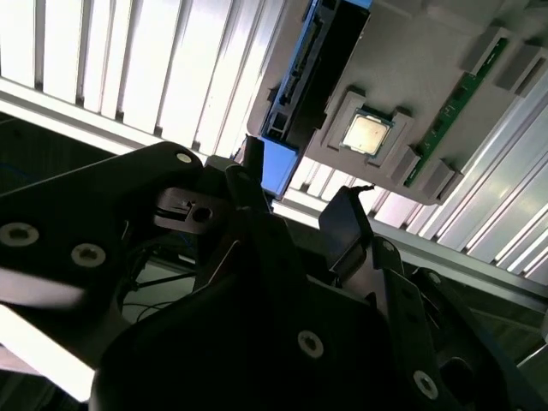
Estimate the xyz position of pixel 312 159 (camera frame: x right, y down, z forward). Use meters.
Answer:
(0.038, -0.043, 0.331)

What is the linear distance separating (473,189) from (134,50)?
13.76 inches

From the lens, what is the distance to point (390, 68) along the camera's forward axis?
0.929 feet

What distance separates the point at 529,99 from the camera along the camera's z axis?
0.29 meters

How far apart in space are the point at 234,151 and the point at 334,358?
0.29 metres

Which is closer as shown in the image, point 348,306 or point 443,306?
point 348,306

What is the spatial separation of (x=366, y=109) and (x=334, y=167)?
0.207ft

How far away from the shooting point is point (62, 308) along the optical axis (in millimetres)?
61

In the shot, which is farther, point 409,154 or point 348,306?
point 409,154

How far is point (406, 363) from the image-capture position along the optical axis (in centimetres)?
6.9

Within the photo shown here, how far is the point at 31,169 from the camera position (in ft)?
4.34

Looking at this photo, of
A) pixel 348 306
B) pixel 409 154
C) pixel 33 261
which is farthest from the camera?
pixel 409 154

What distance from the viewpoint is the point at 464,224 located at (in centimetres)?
36.1

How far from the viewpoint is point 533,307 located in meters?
0.41

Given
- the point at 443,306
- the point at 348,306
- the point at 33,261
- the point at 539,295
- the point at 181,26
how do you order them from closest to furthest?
the point at 33,261, the point at 348,306, the point at 443,306, the point at 181,26, the point at 539,295

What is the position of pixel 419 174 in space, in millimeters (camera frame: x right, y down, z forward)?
(129, -26, 299)

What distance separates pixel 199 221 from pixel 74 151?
137.8 cm

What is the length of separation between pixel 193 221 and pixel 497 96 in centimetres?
29.9

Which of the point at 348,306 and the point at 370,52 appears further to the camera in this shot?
the point at 370,52

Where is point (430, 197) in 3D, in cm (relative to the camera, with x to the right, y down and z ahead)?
(14.7, -0.6, 31.6)

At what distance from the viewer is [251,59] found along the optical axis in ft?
0.97

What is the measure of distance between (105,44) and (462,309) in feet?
1.09

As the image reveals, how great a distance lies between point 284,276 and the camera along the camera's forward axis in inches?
2.99
